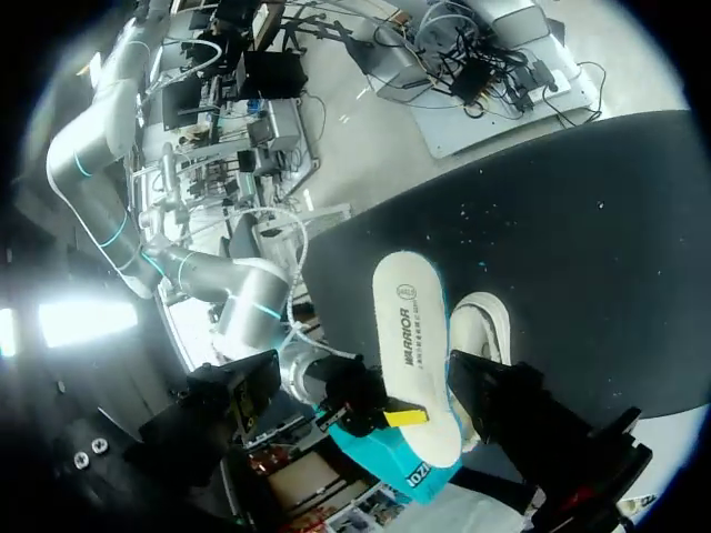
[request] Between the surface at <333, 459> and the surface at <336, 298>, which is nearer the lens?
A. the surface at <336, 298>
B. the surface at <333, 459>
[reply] A. the surface at <336, 298>
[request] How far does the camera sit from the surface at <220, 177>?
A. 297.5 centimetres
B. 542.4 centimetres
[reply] A. 297.5 centimetres
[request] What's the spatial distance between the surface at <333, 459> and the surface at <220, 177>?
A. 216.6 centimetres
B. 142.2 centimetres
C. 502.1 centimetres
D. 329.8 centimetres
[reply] C. 502.1 centimetres
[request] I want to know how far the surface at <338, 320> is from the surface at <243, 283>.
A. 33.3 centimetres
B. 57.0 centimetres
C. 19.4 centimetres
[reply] A. 33.3 centimetres
